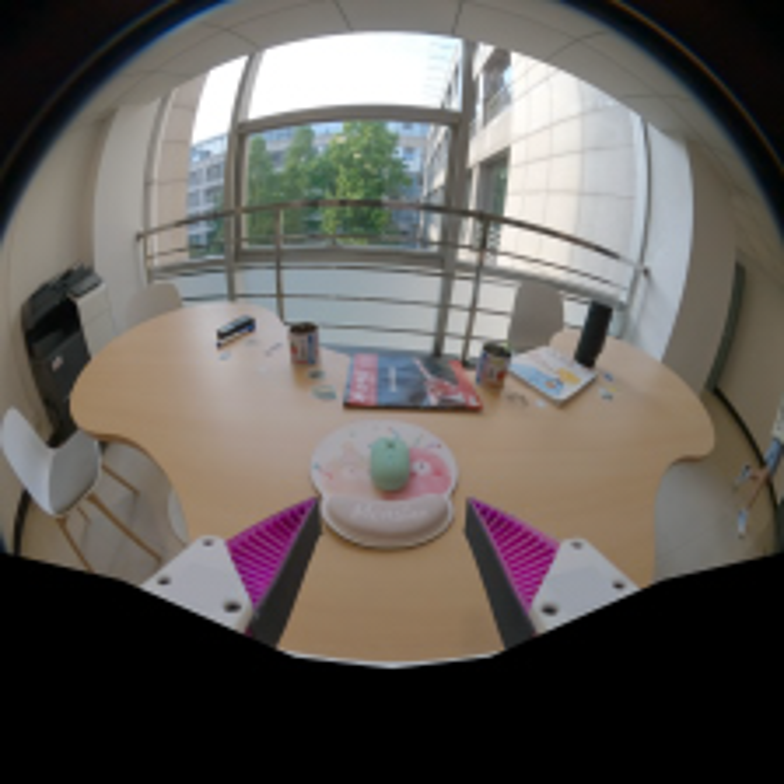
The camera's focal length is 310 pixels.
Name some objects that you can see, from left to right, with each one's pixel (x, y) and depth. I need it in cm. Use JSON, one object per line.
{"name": "white chair", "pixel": [148, 302], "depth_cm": 117.5}
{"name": "tin can", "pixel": [302, 334], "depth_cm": 67.0}
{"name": "red and black magazine", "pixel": [376, 379], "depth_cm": 66.6}
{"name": "green apple-shaped object", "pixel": [390, 460], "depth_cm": 42.8}
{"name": "tin can", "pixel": [495, 358], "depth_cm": 64.1}
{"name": "white chair", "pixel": [537, 313], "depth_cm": 149.7}
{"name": "white book", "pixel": [554, 376], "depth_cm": 73.8}
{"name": "black cylinder", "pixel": [600, 316], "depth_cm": 74.8}

